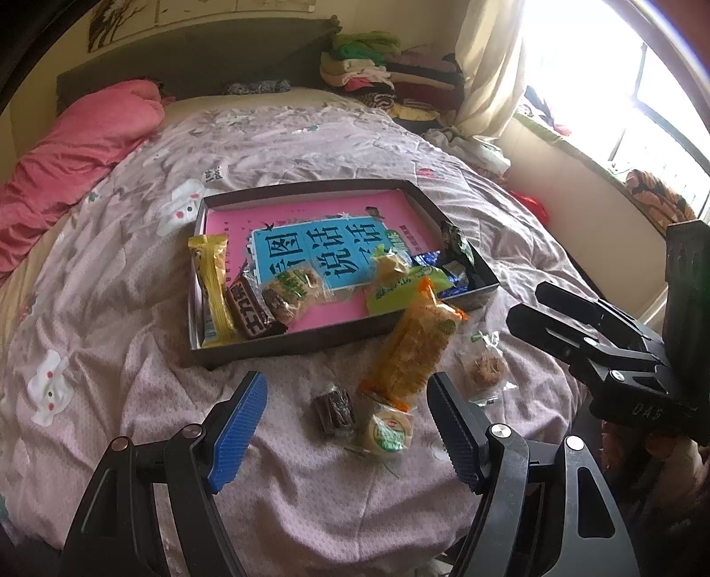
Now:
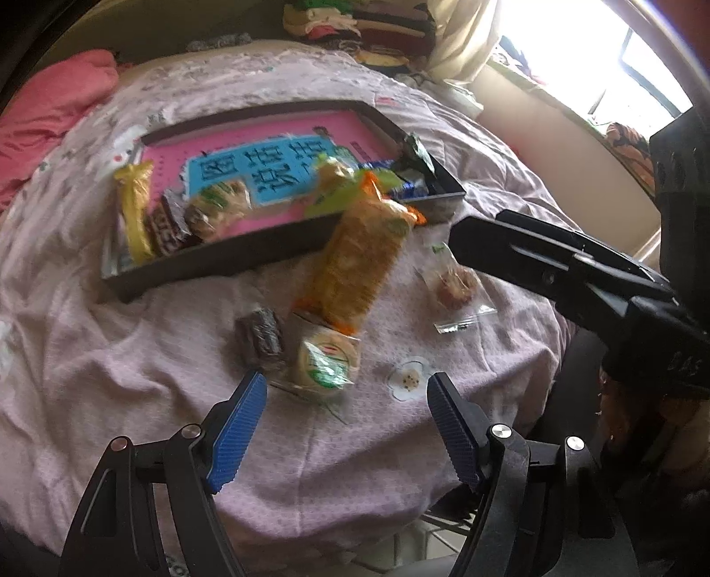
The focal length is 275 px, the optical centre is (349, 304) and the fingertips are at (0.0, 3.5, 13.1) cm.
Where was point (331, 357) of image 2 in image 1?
[393, 429]
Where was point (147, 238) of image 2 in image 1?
[229, 314]
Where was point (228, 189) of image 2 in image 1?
[304, 279]
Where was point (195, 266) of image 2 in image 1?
[277, 347]
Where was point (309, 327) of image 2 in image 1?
[376, 406]
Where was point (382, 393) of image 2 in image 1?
[426, 454]
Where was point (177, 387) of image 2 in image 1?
[266, 448]
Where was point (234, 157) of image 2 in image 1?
[297, 235]
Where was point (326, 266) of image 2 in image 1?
[390, 359]
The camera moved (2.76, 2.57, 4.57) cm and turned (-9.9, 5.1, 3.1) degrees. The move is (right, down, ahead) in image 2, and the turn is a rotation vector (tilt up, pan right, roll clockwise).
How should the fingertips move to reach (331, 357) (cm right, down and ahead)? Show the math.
In image 1: (393, 429)
Lens distortion: too large to triangulate
Depth ≈ 14.6 cm
Right of the camera = (x − centre x) × depth ÷ focal length = (331 − 349) × 14.6 ÷ 275 = -1.0 cm
Down from the camera = (y − centre y) × depth ÷ focal length = (357 − 304) × 14.6 ÷ 275 = 2.8 cm
From the fingertips = (right, down, depth) − fingertips = (-1.0, 2.8, 14.6) − (0.0, 3.5, 13.1) = (-1.0, -0.7, 1.5) cm
Between the fingers? no
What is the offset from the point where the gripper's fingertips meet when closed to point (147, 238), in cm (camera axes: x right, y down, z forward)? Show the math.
In image 1: (229, 314)
Lens distortion: too large to triangulate
Depth ≈ 15.2 cm
Right of the camera ≈ -14.3 cm
Down from the camera ≈ -4.7 cm
From the fingertips = (right, down, depth) − fingertips = (-14.3, -4.7, 15.2) − (0.0, 3.5, 13.1) = (-14.3, -8.2, 2.1) cm
Between the fingers? no
